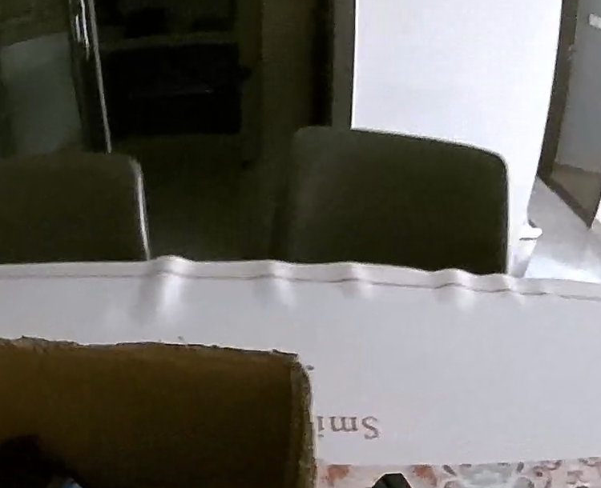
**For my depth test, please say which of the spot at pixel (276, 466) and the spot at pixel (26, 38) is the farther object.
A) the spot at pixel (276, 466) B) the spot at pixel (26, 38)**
B

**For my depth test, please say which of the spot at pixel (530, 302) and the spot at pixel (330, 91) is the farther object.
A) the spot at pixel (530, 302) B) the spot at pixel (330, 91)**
B

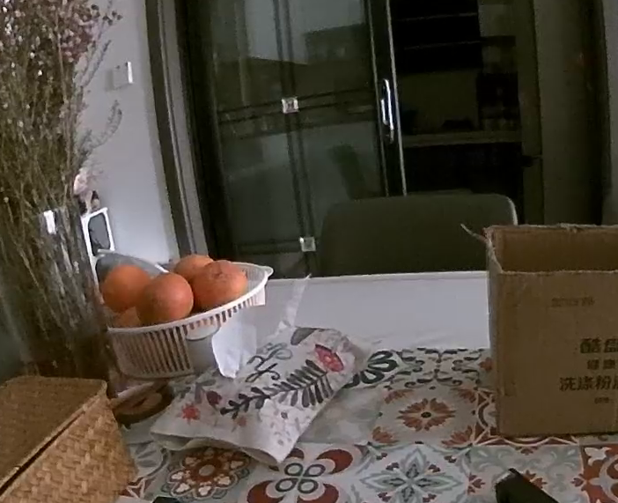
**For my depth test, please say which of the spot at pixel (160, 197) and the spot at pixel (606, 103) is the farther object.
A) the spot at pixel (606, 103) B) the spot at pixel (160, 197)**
B

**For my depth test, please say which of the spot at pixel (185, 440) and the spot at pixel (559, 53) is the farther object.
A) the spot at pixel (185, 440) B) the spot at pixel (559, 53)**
B

